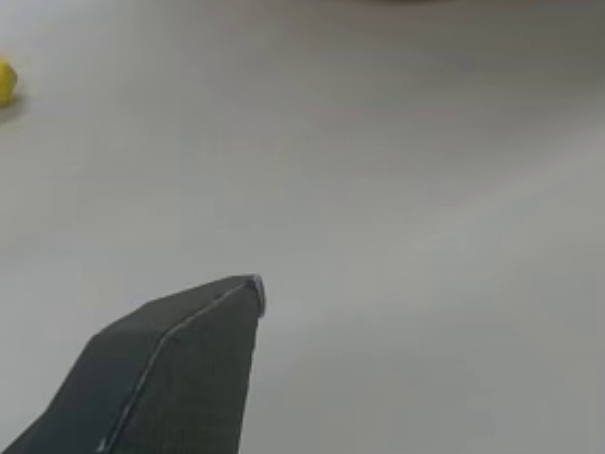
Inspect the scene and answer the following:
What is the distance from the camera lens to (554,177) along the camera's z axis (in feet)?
0.515

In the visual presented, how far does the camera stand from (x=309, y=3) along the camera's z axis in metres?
0.223

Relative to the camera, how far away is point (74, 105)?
0.756 feet

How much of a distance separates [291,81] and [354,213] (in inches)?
1.90

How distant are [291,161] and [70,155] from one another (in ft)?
0.201

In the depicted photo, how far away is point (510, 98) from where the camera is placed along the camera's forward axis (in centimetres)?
17.4

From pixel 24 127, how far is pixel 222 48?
2.12 inches

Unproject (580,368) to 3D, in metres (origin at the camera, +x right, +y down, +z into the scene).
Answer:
(0.043, 0.022, 0.127)

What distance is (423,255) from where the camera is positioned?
155 millimetres

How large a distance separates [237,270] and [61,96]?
92mm

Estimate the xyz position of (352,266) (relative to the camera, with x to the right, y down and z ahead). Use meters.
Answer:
(0.010, 0.007, 0.160)

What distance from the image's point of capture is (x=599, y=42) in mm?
176

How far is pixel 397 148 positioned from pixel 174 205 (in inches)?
1.96

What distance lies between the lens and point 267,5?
229mm

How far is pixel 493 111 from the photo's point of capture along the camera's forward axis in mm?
174

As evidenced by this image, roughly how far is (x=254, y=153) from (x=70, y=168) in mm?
49

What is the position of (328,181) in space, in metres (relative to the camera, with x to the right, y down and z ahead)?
(0.006, -0.009, 0.178)

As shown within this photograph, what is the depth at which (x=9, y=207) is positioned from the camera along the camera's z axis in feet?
0.696
